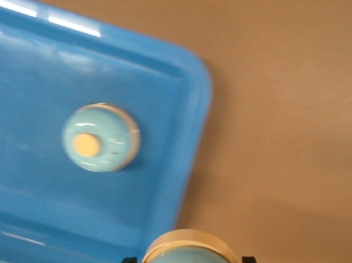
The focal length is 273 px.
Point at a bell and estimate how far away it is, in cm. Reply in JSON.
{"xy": [101, 137], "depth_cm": 22.9}
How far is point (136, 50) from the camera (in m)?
0.216
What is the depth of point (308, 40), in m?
0.236
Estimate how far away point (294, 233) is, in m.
0.290
